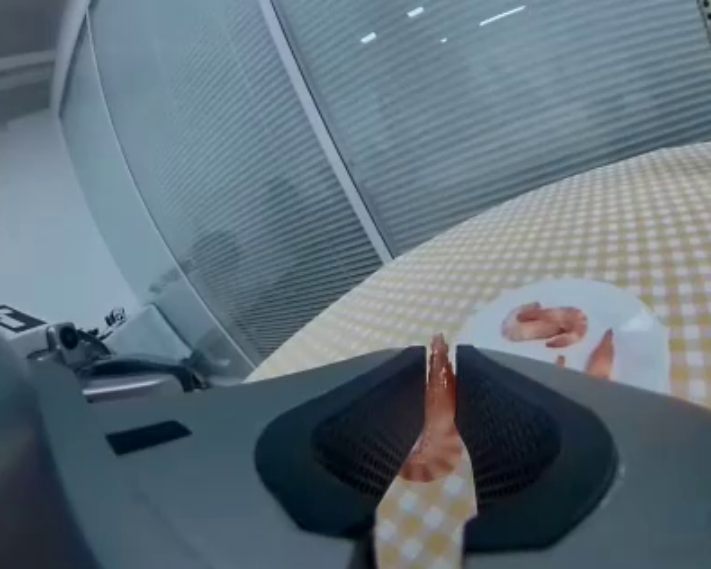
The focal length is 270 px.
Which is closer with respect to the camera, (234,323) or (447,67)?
(447,67)

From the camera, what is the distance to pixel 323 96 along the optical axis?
55.3 cm

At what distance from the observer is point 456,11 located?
325 millimetres

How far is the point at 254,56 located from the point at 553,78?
72.1 centimetres

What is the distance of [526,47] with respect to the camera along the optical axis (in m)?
0.308

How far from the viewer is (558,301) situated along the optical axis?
0.179 metres

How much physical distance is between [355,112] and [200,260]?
957 millimetres

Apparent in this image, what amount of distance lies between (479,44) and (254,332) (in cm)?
135.1

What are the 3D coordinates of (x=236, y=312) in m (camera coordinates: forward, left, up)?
(1.276, 0.534, -0.135)

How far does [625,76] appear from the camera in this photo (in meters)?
0.240

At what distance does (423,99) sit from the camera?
460 mm

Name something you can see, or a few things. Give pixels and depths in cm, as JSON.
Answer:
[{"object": "shrimp", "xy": [434, 415], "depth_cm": 11.0}]

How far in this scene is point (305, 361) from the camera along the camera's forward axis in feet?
1.148

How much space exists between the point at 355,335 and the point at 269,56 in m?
0.683

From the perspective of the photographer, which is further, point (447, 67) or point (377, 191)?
point (377, 191)

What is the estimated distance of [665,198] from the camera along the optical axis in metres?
0.166

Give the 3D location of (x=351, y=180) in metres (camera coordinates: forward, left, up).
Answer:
(0.641, 0.017, 0.248)

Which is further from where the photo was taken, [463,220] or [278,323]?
[278,323]
